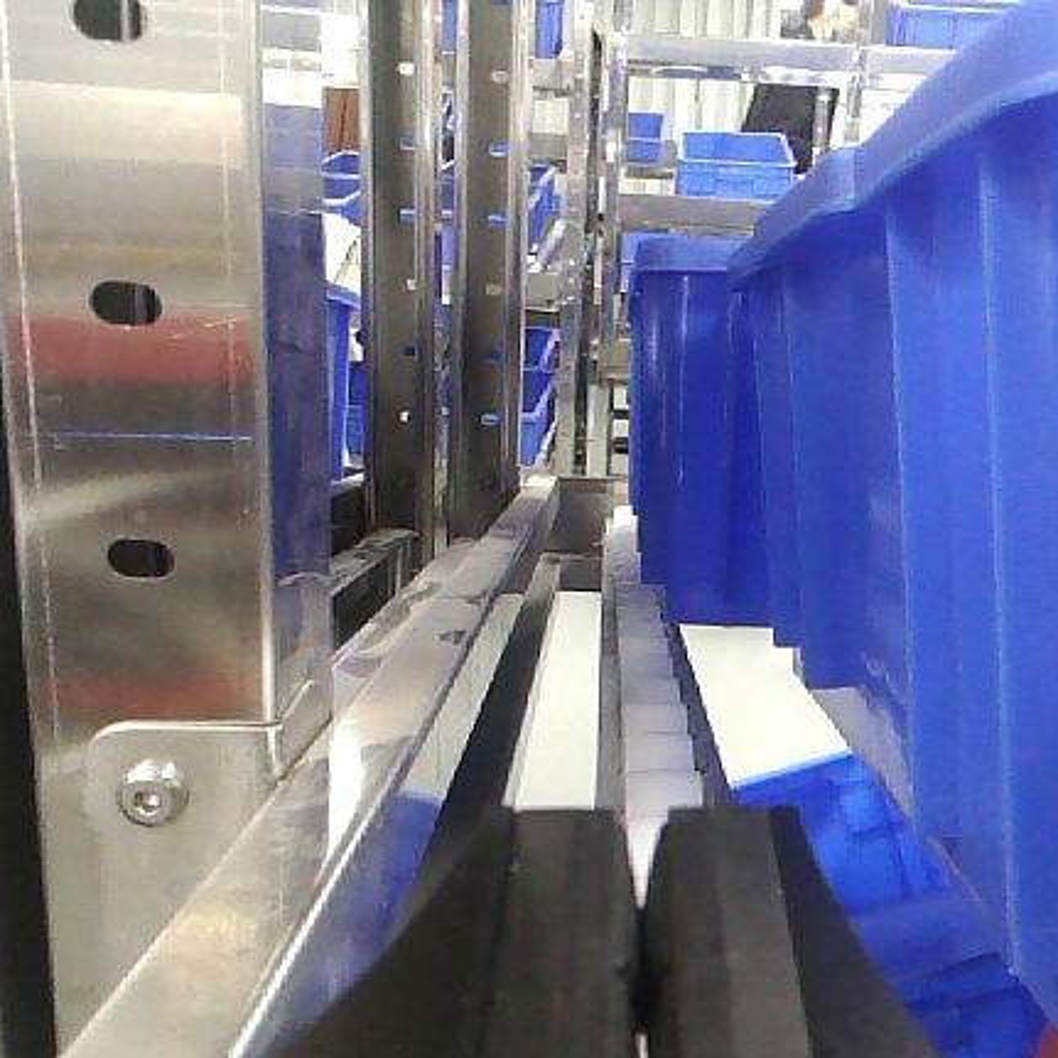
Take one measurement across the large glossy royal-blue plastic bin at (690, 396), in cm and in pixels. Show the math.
Actual span: about 18.9 cm
Edge pixels: (679, 235), (706, 622)
Apparent span = sqrt((706 - 679)^2 + (622 - 235)^2) = 388 px
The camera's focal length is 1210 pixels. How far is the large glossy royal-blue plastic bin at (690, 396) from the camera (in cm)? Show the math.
Depth = focal length * actual span / apparent span = 1210 * 18.9 / 388 = 58.9 cm
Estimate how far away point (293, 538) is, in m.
0.254
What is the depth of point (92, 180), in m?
0.220
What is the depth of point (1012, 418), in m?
0.212
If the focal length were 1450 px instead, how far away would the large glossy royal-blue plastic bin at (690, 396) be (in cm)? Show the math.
Depth = focal length * actual span / apparent span = 1450 * 18.9 / 388 = 70.6 cm
